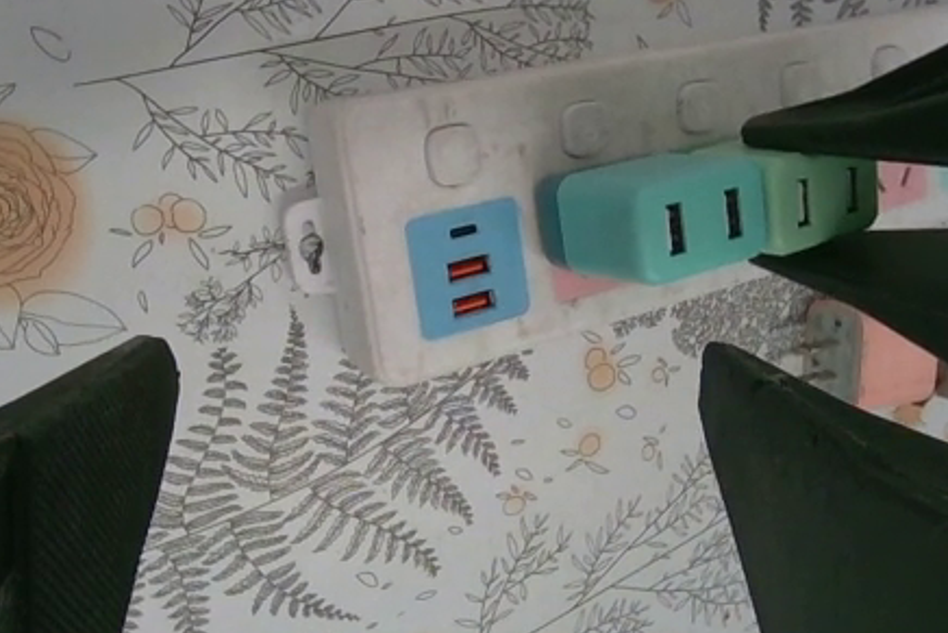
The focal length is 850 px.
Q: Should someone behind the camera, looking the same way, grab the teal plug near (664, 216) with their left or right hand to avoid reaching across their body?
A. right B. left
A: A.
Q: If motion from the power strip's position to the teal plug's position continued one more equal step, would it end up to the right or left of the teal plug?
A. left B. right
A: B.
